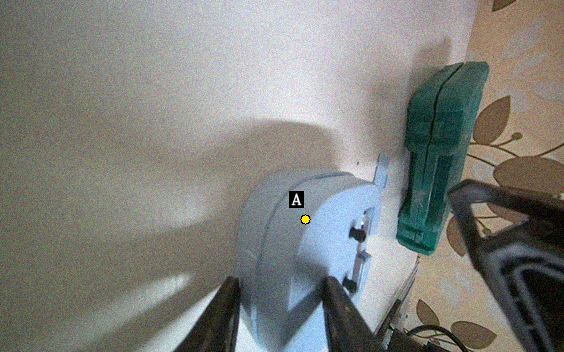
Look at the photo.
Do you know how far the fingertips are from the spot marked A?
roughly 3.9 centimetres
